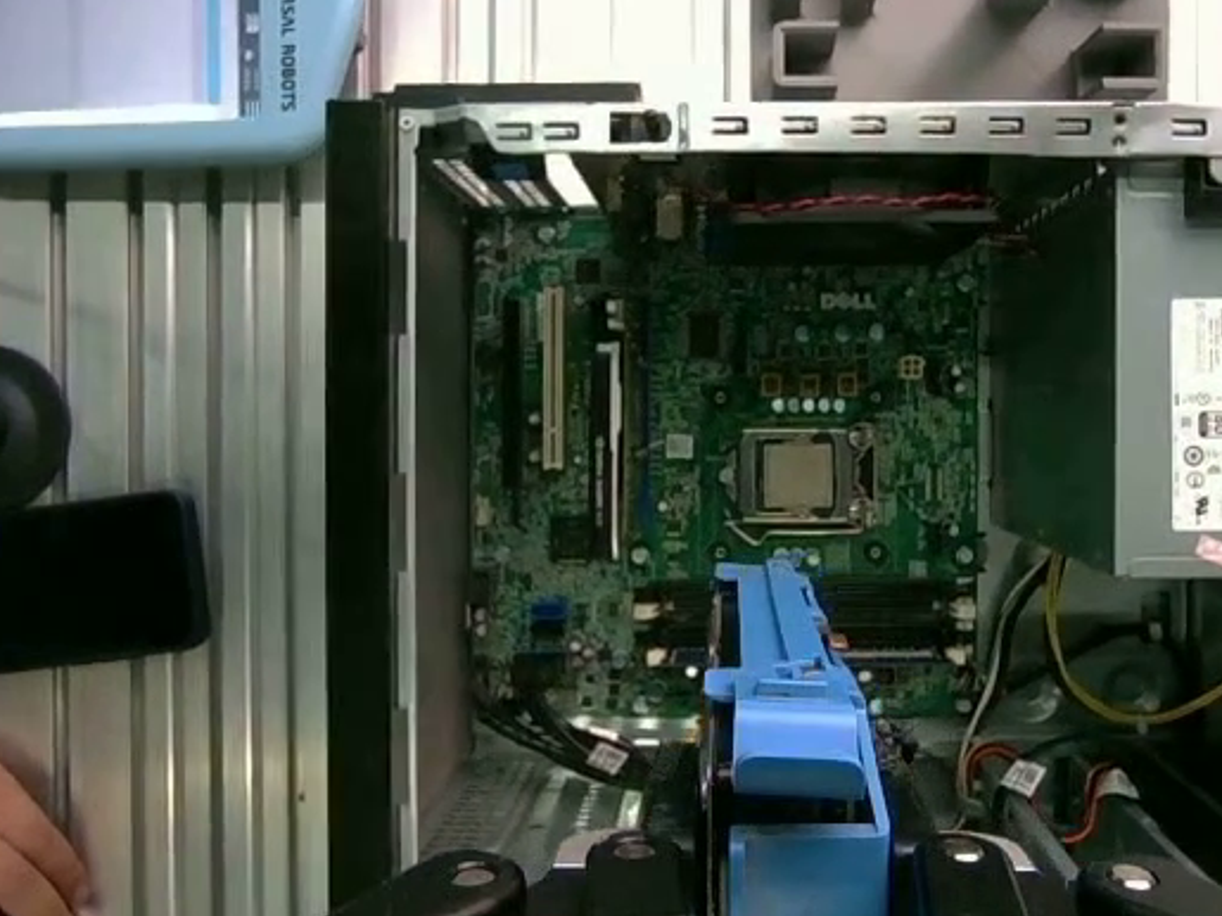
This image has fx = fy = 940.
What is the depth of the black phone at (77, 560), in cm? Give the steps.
True size ≈ 7.8 cm
Edges: (70, 503), (90, 661)
Size in pixels = √((90 - 70)² + (661 - 503)²) = 159 px
Depth = focal length × true size / size in pixels = 940 × 7.8 / 159 = 46.1 cm
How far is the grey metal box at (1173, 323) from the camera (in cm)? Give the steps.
True size ≈ 13.7 cm
Edges: (1173, 167), (1173, 577)
Size in pixels = 577 - 167 = 410 px
Depth = focal length × true size / size in pixels = 940 × 13.7 / 410 = 31.4 cm
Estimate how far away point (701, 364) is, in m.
0.452
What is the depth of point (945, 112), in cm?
29.7
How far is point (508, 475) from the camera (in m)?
0.447
